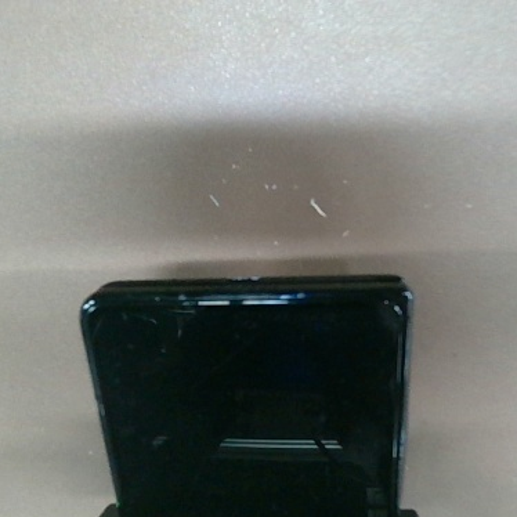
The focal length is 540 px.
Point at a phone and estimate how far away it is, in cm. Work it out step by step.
Position in the image: (250, 394)
Endpoints: (112, 471), (399, 468)
Span in pixels = sqrt((399 - 112)^2 + (471 - 468)^2) = 287 px
Physical span ≈ 6.8 cm
Distance = focal length * physical span / span in pixels = 540 * 6.8 / 287 = 12.8 cm
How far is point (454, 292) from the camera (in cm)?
15.6
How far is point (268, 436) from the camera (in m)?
0.122
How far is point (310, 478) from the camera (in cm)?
12.5
